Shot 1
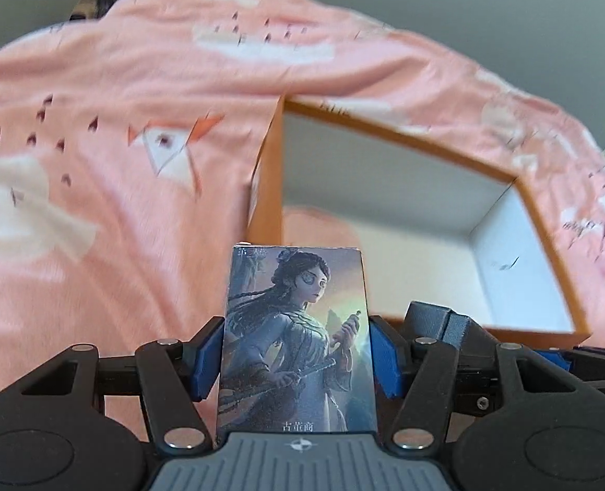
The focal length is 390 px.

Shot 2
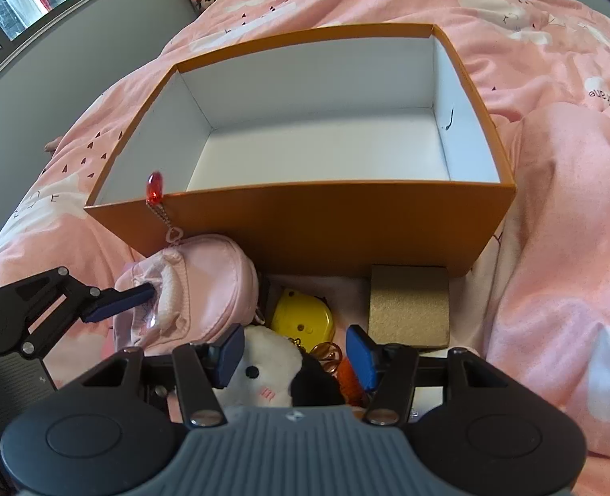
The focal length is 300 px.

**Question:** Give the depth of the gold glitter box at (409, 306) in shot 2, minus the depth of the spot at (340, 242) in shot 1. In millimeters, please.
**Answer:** -125

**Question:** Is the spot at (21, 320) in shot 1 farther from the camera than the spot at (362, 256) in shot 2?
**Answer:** No.

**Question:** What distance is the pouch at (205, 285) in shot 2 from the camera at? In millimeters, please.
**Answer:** 180

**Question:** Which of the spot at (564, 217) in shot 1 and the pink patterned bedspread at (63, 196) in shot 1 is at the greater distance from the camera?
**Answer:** spot at (564, 217) in shot 1

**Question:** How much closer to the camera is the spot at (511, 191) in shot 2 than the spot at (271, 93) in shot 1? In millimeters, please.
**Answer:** 347

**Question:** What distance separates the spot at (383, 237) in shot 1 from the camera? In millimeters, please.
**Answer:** 437

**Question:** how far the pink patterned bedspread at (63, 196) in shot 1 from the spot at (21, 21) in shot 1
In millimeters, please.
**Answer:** 1489

